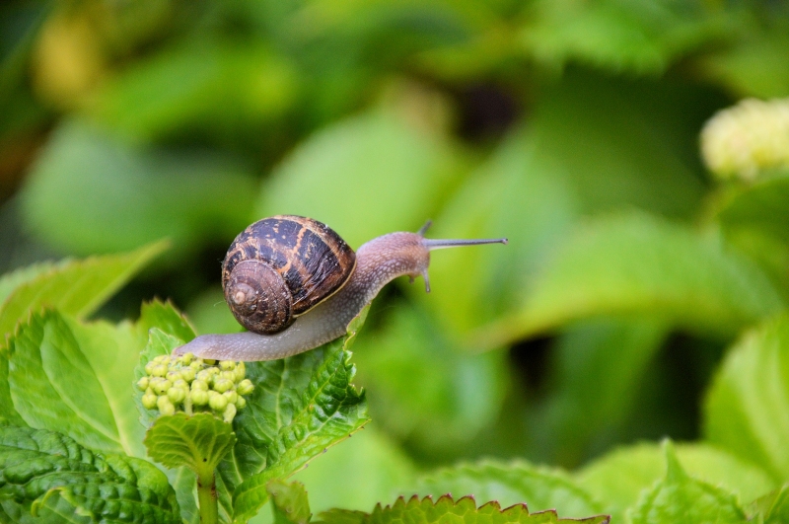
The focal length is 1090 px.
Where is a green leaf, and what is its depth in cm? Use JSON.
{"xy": [645, 279], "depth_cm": 33.3}
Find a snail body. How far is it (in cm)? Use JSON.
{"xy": [322, 298], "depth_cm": 26.7}
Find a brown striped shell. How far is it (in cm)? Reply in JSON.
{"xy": [283, 270], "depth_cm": 26.1}
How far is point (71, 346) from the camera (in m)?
0.23
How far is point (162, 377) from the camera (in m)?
0.21
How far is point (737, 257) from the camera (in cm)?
34.4
